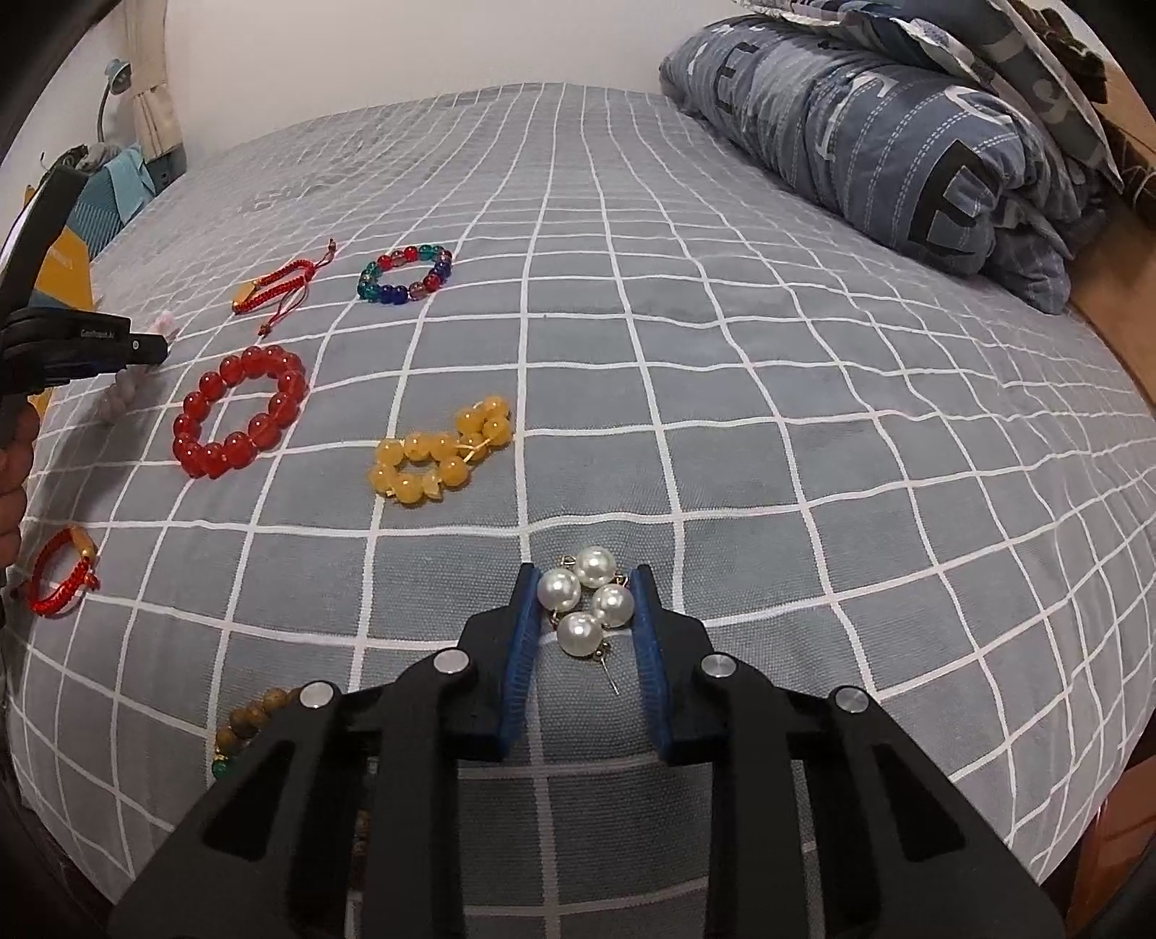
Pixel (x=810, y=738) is 41mm above the bed.
